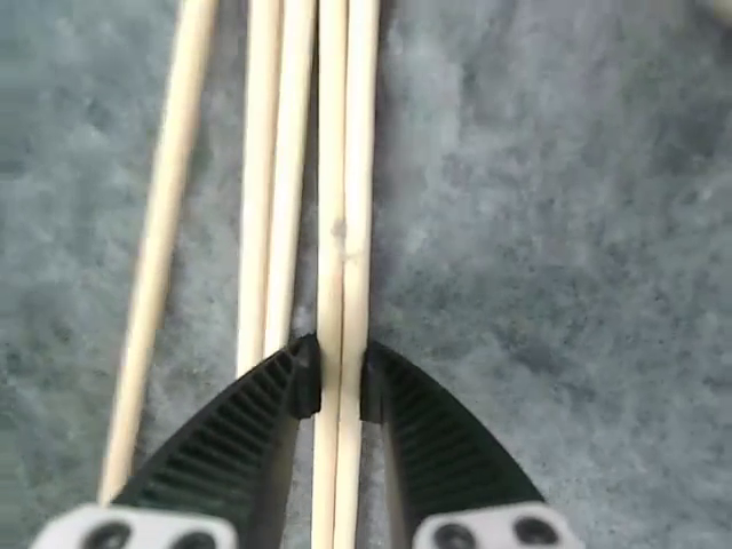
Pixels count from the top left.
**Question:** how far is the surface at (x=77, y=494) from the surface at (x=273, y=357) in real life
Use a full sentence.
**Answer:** distance from the surface at (x=273, y=357) to the surface at (x=77, y=494) is roughly 8.6 cm

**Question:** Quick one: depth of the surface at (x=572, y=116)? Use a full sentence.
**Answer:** The distance from the camera to the surface at (x=572, y=116) is 11.5 cm.

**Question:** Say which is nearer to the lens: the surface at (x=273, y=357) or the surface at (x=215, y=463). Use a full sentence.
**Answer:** Of the surface at (x=273, y=357) and the surface at (x=215, y=463), the shallower in depth is the surface at (x=215, y=463).

